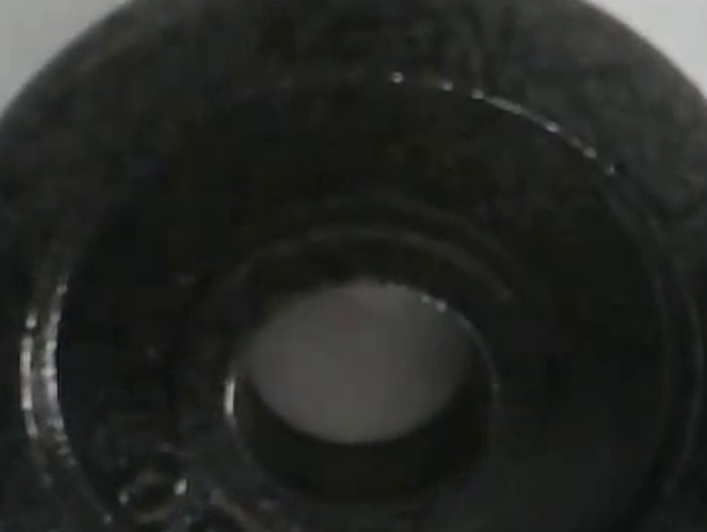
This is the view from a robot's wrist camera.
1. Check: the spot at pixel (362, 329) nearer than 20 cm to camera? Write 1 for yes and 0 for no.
1
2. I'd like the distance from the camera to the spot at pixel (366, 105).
8.8 cm.
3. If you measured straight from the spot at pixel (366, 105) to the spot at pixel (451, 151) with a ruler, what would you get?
0.9 cm.
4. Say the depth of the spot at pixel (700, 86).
9.2 cm.
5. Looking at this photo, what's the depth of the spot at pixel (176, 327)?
9.6 cm.
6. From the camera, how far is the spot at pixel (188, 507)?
10.1 cm.
